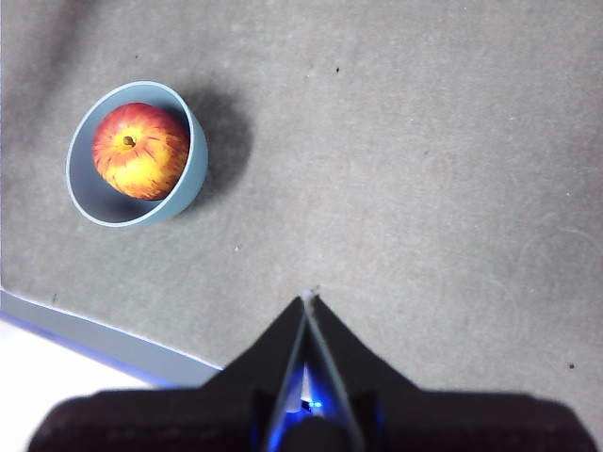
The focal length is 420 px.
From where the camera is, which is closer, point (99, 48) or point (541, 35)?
point (541, 35)

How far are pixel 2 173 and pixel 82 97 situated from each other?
0.12 meters

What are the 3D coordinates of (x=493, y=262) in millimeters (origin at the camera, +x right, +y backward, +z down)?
(123, -285, 25)

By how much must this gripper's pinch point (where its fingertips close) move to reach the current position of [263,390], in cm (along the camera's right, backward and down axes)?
(-0.8, 6.2, 0.2)

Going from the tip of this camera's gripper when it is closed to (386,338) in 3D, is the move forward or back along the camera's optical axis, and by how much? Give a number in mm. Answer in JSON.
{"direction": "forward", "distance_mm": 164}

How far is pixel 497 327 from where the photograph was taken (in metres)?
0.28

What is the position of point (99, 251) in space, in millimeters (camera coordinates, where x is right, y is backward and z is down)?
(-194, -396, 25)

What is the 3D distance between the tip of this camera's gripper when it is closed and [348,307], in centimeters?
18.3

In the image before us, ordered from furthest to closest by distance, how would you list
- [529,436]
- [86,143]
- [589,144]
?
[86,143], [589,144], [529,436]

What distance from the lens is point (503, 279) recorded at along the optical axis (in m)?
0.28

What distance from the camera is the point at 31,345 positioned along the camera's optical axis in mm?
403

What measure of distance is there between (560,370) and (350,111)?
9.11 inches

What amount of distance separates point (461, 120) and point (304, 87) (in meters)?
0.13

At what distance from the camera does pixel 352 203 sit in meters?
0.33

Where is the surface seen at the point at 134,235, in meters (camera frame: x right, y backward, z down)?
(-0.159, -0.387, 0.010)

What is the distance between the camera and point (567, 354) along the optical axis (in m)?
0.26

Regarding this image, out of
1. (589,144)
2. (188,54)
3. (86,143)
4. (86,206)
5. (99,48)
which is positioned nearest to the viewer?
(589,144)

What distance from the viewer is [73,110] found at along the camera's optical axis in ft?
1.46

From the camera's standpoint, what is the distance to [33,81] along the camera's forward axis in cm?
47.4

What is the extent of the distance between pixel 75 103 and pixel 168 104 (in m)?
0.16

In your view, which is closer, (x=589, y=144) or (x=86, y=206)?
(x=589, y=144)

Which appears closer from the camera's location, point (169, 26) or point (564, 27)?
point (564, 27)

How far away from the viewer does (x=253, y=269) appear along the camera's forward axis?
0.34 m

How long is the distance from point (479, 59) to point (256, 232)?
21.4 centimetres

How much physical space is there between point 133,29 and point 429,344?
413 millimetres

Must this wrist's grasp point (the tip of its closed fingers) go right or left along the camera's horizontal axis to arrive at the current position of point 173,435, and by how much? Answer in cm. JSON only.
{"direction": "left", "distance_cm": 1.6}

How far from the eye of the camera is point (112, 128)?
33.3 cm
